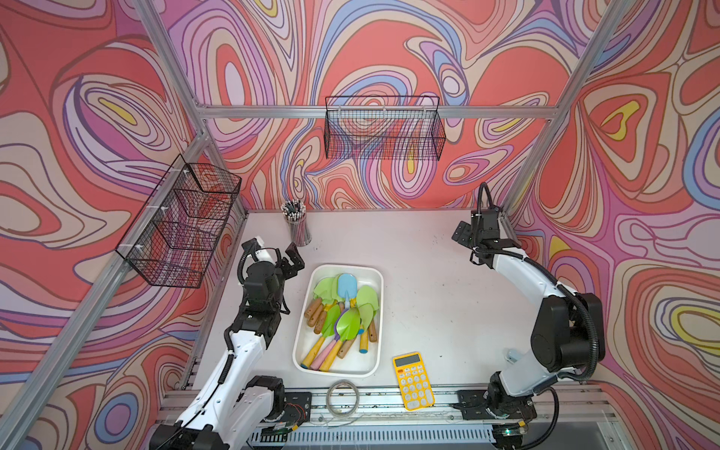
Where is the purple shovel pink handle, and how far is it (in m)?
(317, 363), 0.800 m
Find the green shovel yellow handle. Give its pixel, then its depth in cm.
(347, 326), 85.0 cm
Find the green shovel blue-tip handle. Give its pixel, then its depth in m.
(366, 314), 0.900 m
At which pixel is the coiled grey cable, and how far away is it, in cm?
(329, 387), 76.5 cm
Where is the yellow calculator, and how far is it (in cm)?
(416, 391), 76.9 cm
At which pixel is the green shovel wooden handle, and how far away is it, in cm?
(326, 291), 94.7 cm
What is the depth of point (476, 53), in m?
0.810
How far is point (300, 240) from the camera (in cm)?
107.7
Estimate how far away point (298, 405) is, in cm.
74.6
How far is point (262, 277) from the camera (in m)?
0.575
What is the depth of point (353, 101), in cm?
91.1
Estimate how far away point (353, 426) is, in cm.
72.5
